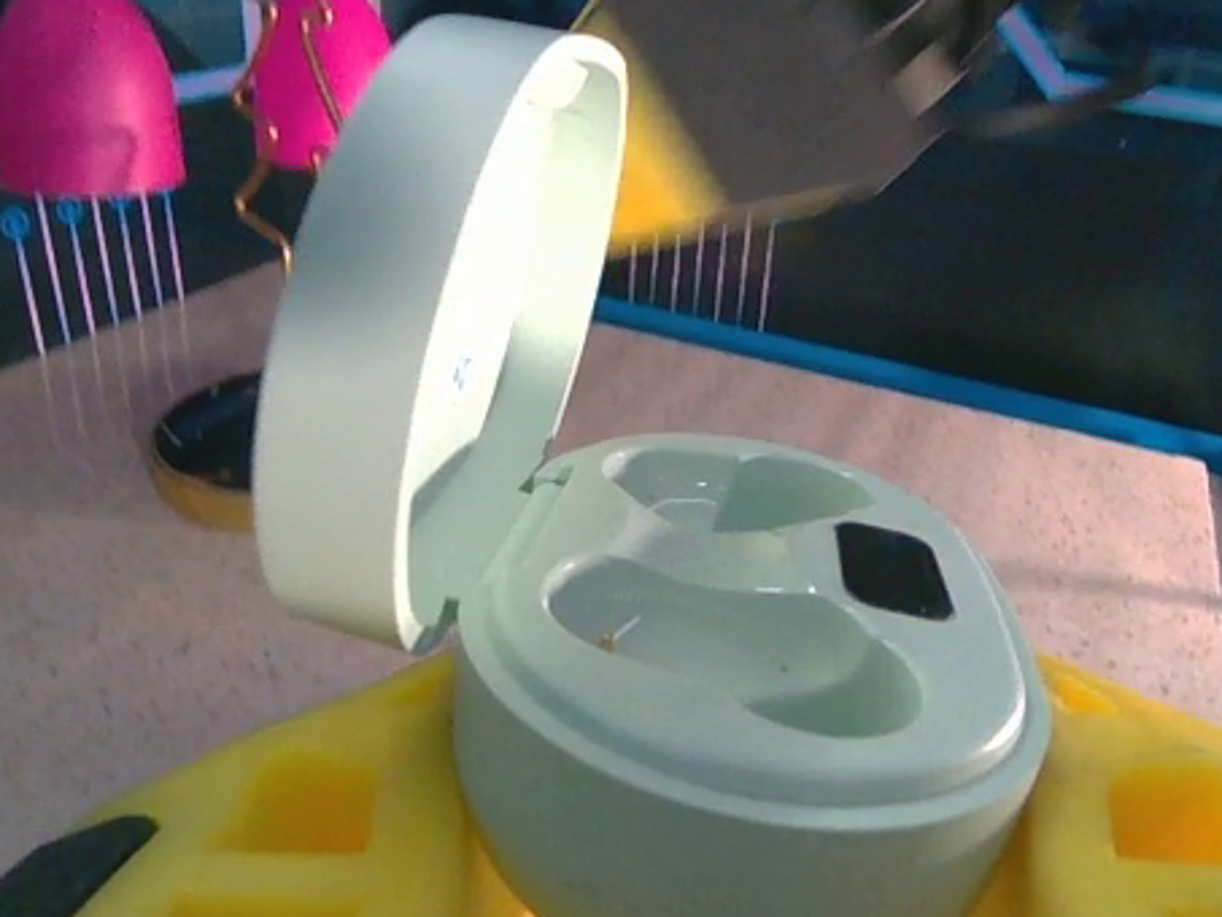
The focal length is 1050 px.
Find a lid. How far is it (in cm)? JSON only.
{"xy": [438, 306], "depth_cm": 6.4}
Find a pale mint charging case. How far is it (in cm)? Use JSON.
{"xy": [753, 716], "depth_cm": 6.1}
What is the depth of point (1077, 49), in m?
0.66
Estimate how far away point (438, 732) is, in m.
0.07
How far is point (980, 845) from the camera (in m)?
0.06
